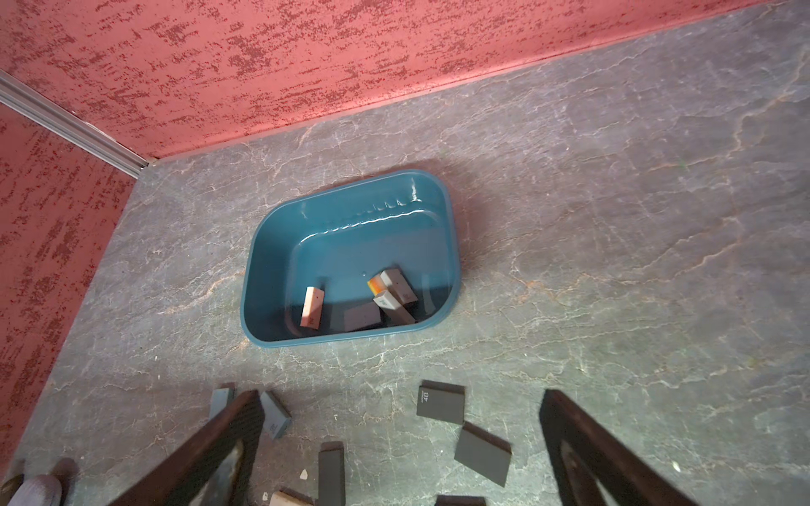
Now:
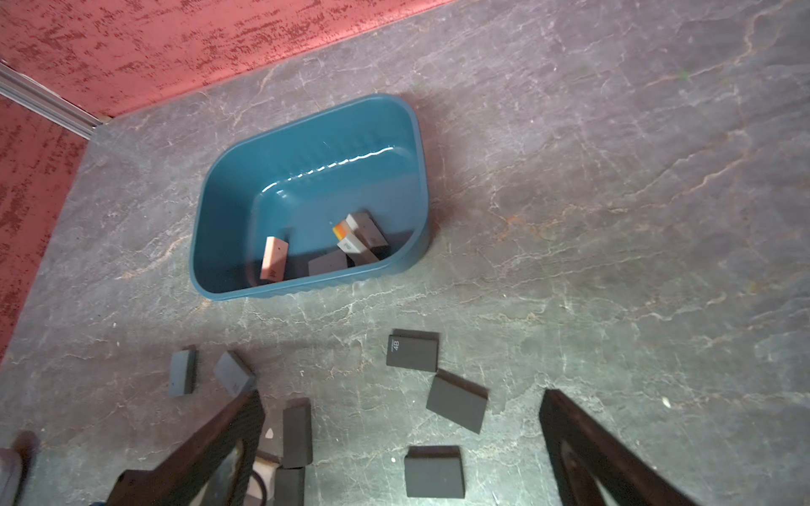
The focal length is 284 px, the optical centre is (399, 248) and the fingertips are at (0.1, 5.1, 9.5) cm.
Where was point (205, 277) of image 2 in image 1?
[253, 324]
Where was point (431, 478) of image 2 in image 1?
out of view
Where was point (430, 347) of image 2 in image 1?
[458, 400]
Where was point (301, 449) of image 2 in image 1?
[335, 492]
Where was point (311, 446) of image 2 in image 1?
[344, 490]
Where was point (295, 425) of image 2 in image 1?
[330, 468]
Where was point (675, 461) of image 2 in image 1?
out of view
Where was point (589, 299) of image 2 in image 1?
[603, 363]
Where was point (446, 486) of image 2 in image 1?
out of view
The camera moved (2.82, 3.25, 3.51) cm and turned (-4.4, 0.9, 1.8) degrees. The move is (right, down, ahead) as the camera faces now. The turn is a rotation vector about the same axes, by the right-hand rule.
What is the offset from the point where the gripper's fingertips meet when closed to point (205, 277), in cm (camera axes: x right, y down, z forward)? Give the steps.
Same point in image 1: (253, 324)
Lens distortion: small
With the camera's turn undone = (253, 324) rotated by (4.4, -0.9, -1.8) degrees = (252, 306)
Shift in x = 252 - 205 = 47 px
Pixels from centre = 252 - 399 = -147 px
Depth = (focal length · move right - pixels from centre · move ahead) / shift = (284 · 2.82 - (-147) · 3.51) / 47 = (800.88 - (-515.97)) / 47 = 1316.85 / 47 = 28.0 cm
Right of the camera ≈ -19.2 cm
Down from the camera ≈ 2.7 cm
From the fingertips = (right, down, depth) - fingertips = (-19.2, 2.7, 28.0) - (0.1, 5.1, 9.5) = (-19.3, -2.4, 18.5) cm
Between the fingers? no
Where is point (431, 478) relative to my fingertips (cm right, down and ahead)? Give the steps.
Same point in image 1: out of view, so can't triangulate
Depth by eye ≈ 21.6 cm
Right of the camera ≈ 2.4 cm
Down from the camera ≈ 16.4 cm
From the fingertips = (right, down, depth) - fingertips = (2.4, 16.4, 21.6) - (0.1, 5.1, 9.5) = (2.3, 11.3, 12.1) cm
Between the fingers? no
